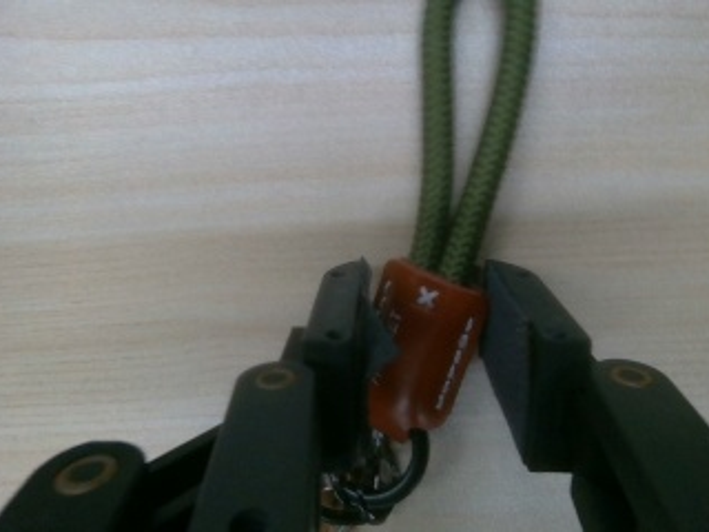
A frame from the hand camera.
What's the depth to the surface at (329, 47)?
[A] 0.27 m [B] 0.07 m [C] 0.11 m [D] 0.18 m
C
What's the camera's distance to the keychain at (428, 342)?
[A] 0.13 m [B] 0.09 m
B
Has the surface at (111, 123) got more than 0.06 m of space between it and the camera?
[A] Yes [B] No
A
